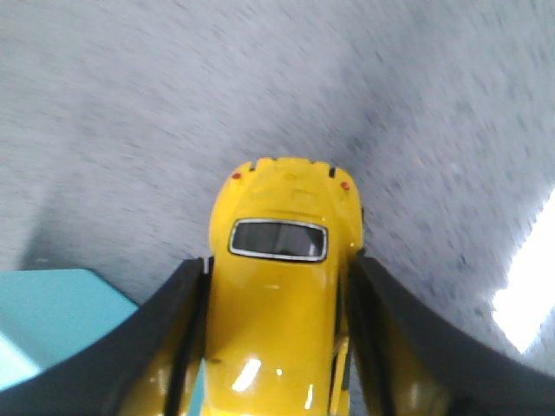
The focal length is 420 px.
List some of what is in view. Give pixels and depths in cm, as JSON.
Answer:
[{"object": "blue box", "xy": [56, 316], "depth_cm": 21.4}, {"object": "beetle", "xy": [282, 295], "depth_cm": 10.7}]

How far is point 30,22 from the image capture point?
0.319 metres

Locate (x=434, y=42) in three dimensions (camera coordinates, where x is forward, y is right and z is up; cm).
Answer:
(22.4, 8.2, 7.6)

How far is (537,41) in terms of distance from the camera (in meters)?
0.209

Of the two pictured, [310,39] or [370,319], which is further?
[310,39]

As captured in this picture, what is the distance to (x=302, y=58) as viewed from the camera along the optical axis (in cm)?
24.8

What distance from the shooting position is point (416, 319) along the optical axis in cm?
8.4

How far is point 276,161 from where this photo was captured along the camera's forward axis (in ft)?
0.425

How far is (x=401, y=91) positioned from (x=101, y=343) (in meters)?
0.198

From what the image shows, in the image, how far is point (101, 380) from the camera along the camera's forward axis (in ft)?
0.213

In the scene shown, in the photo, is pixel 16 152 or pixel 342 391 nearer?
pixel 342 391

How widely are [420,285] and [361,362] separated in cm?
12.8

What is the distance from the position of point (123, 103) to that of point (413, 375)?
10.49 inches

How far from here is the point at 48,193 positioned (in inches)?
12.16

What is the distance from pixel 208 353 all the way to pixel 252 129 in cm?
16.8

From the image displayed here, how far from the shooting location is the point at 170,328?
0.083 metres

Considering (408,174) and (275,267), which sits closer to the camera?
(275,267)

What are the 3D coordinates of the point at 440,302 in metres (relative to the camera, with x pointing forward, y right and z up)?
(0.219, 0.083, -0.059)
